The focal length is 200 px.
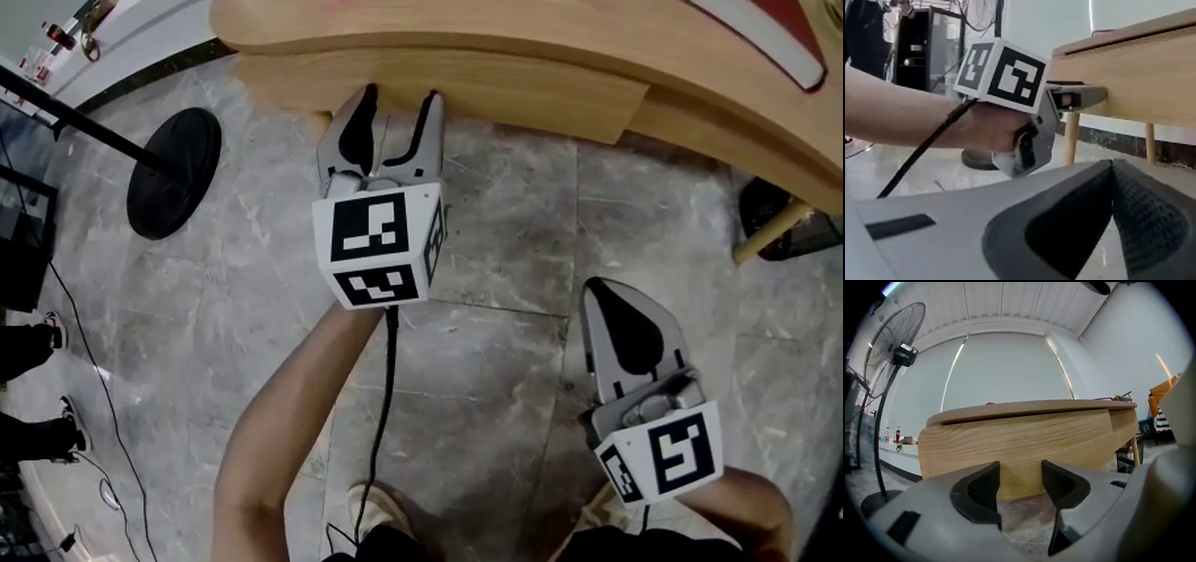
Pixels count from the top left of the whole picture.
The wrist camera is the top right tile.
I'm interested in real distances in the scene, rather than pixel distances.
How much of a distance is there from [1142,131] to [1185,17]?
759mm

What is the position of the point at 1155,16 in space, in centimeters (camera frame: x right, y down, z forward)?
(65.2, -60.0, 73.4)

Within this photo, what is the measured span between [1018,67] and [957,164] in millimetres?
971

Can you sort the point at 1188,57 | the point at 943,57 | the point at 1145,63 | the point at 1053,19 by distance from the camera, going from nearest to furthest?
the point at 1188,57 → the point at 1145,63 → the point at 1053,19 → the point at 943,57

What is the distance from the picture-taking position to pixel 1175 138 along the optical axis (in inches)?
25.83

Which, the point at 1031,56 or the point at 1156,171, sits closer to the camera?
the point at 1031,56

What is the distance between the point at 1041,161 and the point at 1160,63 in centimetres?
20.4

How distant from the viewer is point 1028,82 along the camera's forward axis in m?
0.21

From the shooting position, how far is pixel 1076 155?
103.1 centimetres

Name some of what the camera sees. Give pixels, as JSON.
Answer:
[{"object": "person", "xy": [869, 41]}]

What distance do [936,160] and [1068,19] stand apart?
1308 mm

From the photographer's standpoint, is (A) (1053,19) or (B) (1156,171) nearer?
(B) (1156,171)

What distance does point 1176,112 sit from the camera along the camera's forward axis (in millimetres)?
206

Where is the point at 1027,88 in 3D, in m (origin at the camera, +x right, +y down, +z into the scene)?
(0.005, -0.051, 0.209)

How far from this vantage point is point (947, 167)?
1083 mm

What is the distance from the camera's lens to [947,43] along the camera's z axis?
1.94m

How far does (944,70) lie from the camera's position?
2.02 meters

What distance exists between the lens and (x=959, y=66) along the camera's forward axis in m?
2.11
